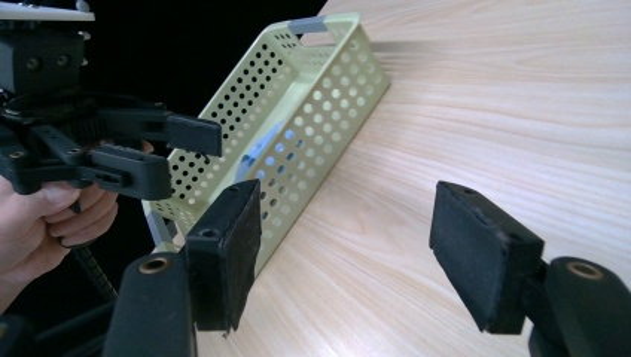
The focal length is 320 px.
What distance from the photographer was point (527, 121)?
233mm

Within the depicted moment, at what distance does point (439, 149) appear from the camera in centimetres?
27.0

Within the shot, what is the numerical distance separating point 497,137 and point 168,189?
230 millimetres

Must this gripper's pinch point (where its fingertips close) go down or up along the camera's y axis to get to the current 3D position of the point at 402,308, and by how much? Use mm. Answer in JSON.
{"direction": "down", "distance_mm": 82}

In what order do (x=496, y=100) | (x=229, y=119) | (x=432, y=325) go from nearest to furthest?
(x=432, y=325), (x=496, y=100), (x=229, y=119)

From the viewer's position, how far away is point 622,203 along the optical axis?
0.580 ft

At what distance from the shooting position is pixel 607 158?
0.627ft

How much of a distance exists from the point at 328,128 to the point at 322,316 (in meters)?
0.174

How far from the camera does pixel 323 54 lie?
1.315 feet

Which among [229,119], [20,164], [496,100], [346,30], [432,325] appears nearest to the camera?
[20,164]

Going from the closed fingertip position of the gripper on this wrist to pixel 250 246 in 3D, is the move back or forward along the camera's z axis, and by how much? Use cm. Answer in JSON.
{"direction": "back", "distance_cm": 2.4}

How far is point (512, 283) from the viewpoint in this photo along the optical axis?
0.069 m

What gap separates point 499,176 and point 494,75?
9.8 centimetres

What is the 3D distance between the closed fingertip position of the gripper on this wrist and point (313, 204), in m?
0.224

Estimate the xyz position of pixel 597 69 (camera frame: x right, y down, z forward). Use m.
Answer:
(0.194, -0.075, 0.219)

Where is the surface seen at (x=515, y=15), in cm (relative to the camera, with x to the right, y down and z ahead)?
(18.1, -14.7, 28.7)

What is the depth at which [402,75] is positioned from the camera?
0.346 metres

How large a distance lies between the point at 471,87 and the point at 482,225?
0.803 feet

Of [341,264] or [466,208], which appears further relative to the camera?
[341,264]

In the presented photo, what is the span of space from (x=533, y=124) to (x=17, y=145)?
0.324 metres

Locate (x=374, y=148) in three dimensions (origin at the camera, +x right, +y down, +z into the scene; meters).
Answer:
(0.059, -0.031, 0.320)

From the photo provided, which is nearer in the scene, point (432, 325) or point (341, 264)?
point (432, 325)

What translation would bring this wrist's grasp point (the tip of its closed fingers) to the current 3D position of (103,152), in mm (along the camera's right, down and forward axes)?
(-119, -22, 56)

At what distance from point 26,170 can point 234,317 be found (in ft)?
0.531

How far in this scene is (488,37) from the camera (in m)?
0.294

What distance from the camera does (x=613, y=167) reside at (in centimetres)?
18.7

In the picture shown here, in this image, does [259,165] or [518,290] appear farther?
[259,165]
